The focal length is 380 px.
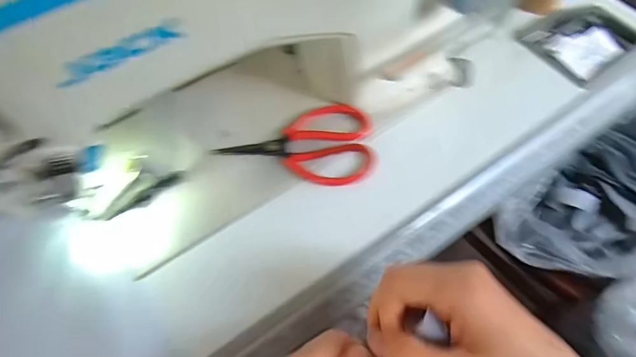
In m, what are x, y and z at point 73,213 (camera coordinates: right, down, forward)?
(-0.230, 0.033, 0.362)

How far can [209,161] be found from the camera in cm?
38.9

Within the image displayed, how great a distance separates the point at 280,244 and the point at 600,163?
19.58 inches

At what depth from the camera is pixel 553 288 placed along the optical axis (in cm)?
67.4

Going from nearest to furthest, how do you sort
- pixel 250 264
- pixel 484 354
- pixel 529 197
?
pixel 484 354 < pixel 250 264 < pixel 529 197

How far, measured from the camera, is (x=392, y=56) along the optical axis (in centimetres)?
34.6

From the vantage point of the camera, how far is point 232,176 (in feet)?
1.262

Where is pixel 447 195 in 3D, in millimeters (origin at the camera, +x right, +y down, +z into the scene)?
(124, 17, 367)

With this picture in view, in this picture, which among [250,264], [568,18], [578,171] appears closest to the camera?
[250,264]

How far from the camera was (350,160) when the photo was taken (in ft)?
1.258

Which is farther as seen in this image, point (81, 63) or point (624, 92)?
point (624, 92)

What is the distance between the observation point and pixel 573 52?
43.4 cm

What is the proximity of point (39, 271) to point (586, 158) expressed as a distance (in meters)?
0.692

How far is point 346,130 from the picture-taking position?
39.6 cm

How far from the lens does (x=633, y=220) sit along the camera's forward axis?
54.9 cm

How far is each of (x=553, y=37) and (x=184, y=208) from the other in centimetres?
45.3

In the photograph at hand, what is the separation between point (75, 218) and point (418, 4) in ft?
1.190

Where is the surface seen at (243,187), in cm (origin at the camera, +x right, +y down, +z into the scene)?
(-7.4, 0.9, 38.1)

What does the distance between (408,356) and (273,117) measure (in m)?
0.276

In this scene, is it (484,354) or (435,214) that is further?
(435,214)

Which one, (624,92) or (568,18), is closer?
(624,92)

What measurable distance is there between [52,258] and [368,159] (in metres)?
0.306

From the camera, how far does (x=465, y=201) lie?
0.367m
